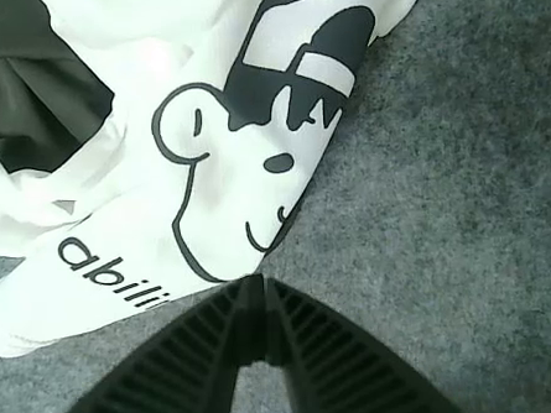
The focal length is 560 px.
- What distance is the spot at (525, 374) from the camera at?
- 0.240 m
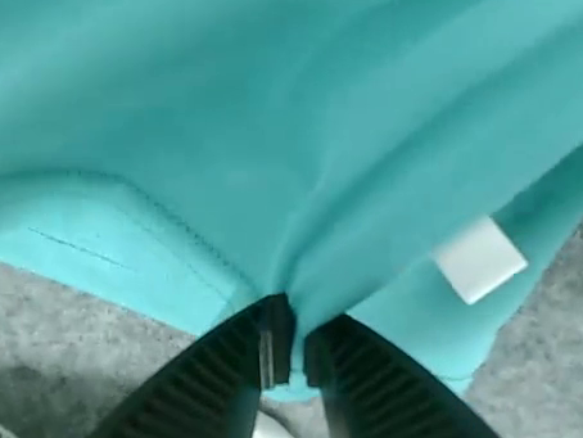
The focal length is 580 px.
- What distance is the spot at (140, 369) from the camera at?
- 0.166 m
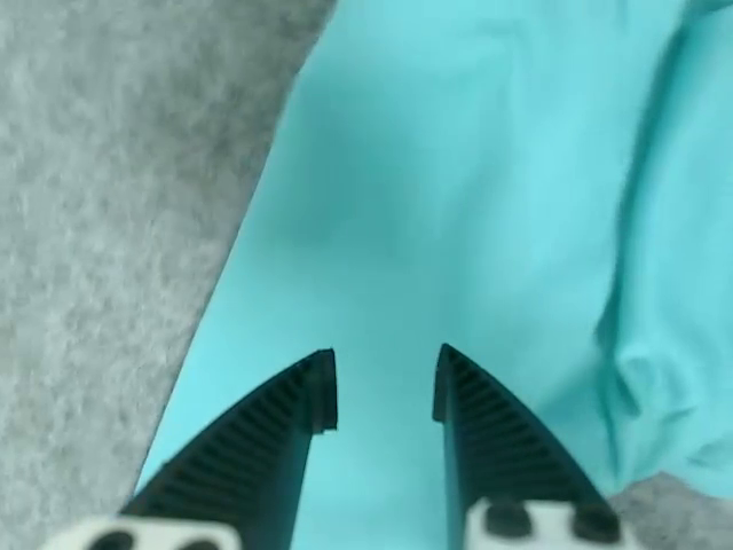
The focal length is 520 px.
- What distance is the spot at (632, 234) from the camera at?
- 0.159 m
